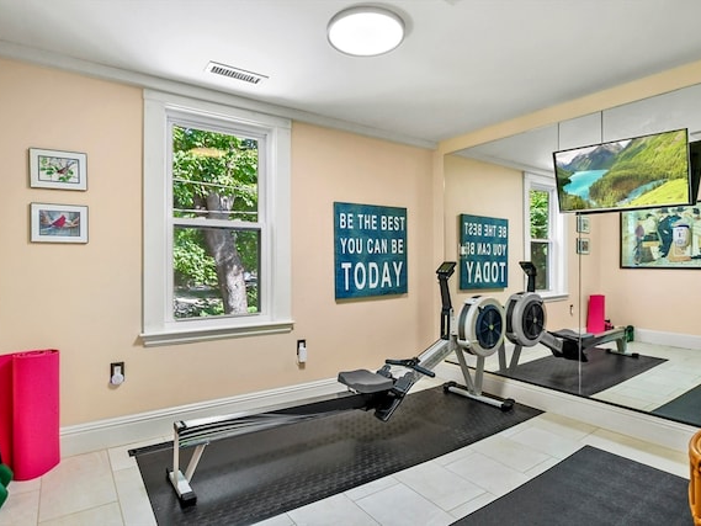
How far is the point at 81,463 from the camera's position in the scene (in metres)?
2.68

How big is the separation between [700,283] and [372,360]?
2.86 meters

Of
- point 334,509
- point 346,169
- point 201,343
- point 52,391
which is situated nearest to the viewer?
point 334,509

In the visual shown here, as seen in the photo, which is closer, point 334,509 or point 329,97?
point 334,509

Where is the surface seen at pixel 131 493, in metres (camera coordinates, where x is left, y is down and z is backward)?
(1.23, 1.30, -2.34)

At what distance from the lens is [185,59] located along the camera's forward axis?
278cm

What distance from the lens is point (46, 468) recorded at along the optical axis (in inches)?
101

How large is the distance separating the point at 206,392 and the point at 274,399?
59 cm

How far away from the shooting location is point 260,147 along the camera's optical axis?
370 centimetres

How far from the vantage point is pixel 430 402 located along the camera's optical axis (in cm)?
379

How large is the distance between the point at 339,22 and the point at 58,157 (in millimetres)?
2048

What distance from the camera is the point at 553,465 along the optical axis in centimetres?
260

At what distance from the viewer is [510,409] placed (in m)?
3.56

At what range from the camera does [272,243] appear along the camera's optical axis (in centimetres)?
367

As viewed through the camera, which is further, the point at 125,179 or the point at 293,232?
the point at 293,232

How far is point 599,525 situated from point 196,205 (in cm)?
336

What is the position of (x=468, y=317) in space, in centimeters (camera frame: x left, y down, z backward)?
(-104, 48, -361)

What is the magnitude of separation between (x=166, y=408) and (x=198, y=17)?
2.68 m

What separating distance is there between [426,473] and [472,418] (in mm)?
1014

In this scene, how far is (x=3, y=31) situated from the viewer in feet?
8.12

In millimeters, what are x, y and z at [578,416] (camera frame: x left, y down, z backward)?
(-1846, 1246, -3307)

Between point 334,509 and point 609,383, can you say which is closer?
point 334,509

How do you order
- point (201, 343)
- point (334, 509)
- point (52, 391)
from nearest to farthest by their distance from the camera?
point (334, 509) < point (52, 391) < point (201, 343)
